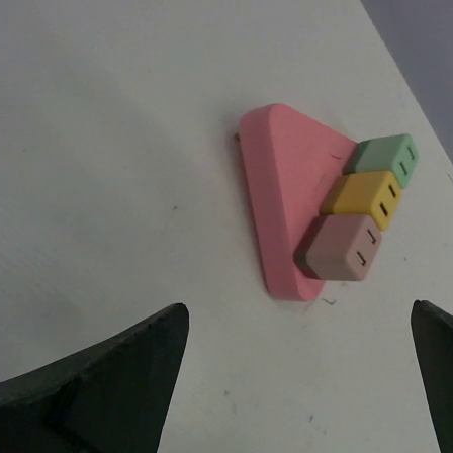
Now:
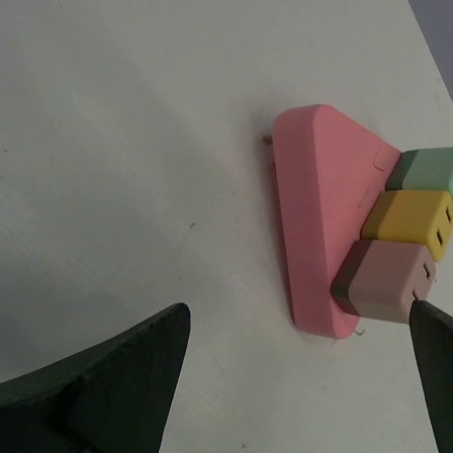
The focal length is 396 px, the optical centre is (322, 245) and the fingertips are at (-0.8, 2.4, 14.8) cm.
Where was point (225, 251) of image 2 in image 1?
[204, 231]
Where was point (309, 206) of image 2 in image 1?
[272, 189]
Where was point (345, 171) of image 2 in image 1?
[301, 159]
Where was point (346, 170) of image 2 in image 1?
[302, 158]
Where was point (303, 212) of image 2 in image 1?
[267, 195]
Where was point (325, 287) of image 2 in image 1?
[289, 256]
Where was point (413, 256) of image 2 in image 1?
[357, 224]
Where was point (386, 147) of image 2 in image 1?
[341, 138]
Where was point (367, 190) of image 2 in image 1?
[324, 175]
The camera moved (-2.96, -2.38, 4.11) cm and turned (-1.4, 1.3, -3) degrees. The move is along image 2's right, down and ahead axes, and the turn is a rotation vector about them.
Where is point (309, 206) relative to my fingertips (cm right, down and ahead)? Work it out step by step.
Same point in image 1: (272, 189)
Lens distortion: small
Without the rotation = (272, 189) rotated by (1.4, -1.3, 3) degrees = (266, 176)
Disparity in x = 266 − 309 = -43 px
Pixels from centre = 266 − 322 = -56 px
Depth = (focal length × move right − pixels from centre × move ahead) / disparity = (396 × (-2.96) − (-56) × 4.11) / (-43) = (-1172.16 − (-230.16)) / (-43) = -942 / (-43) = 21.9 cm
Right of the camera = (x − centre x) × depth / focal length = (309 − 322) × 21.9 / 396 = -0.7 cm
Down from the camera = (y − centre y) × depth / focal length = (206 − 245) × 21.9 / 396 = -2.2 cm
From the fingertips = (right, down, depth) − fingertips = (-0.7, -2.2, 21.9) − (-0.8, 2.4, 14.8) = (0.1, -4.6, 7.1) cm
Is that point where the fingertips would close? no
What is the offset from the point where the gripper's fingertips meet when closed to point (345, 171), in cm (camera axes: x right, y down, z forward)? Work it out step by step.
Same point in image 1: (301, 159)
Lens distortion: small
Without the rotation = (301, 159) rotated by (1.4, -1.3, 3) degrees = (297, 147)
Disparity in x = 297 − 345 = -48 px
Pixels from centre = 297 − 322 = -25 px
Depth = (focal length × move right − pixels from centre × move ahead) / disparity = (396 × (-2.96) − (-25) × 4.11) / (-48) = (-1172.16 − (-102.75)) / (-48) = -1069.41 / (-48) = 22.3 cm
Right of the camera = (x − centre x) × depth / focal length = (345 − 322) × 22.3 / 396 = 1.3 cm
Down from the camera = (y − centre y) × depth / focal length = (171 − 245) × 22.3 / 396 = -4.2 cm
From the fingertips = (right, down, depth) − fingertips = (1.3, -4.2, 22.3) − (-0.8, 2.4, 14.8) = (2.1, -6.6, 7.5) cm
Is that point where the fingertips would close? no
